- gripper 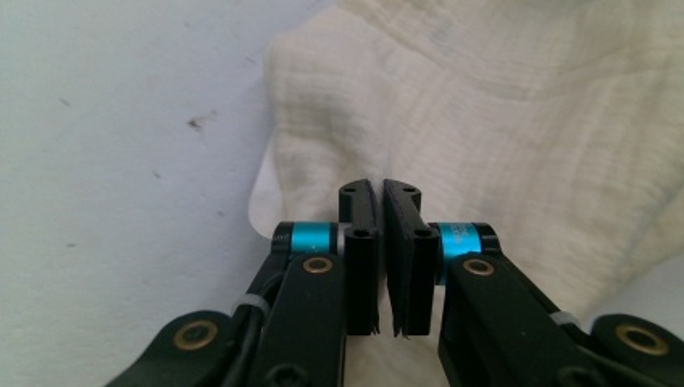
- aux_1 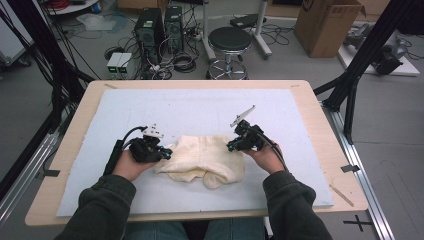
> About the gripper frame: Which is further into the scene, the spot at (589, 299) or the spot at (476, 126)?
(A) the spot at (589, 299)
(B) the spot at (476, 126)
B
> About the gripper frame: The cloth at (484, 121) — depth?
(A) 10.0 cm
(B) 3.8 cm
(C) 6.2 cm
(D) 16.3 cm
D
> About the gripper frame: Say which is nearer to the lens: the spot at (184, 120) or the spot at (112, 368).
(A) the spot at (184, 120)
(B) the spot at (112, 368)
B
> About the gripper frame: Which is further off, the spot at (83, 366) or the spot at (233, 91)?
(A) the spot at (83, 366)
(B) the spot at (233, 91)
B
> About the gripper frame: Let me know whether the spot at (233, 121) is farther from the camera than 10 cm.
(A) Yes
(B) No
A
